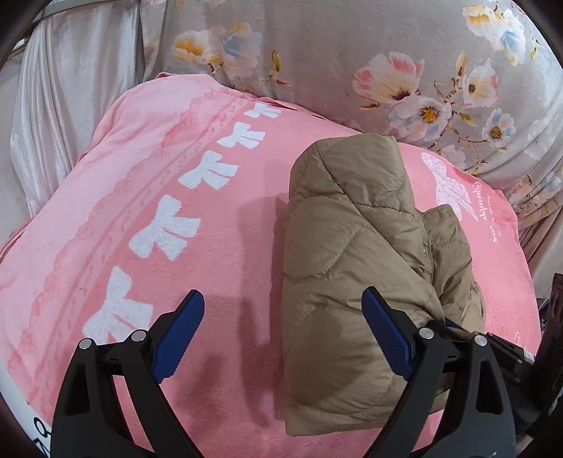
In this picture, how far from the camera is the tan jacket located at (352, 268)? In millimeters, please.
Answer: 165
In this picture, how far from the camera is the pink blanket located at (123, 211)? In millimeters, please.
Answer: 294
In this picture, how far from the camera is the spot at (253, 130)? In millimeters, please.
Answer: 498
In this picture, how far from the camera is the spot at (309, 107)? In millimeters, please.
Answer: 598
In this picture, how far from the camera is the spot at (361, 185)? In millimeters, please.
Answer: 189
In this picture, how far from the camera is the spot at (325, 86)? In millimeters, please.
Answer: 504
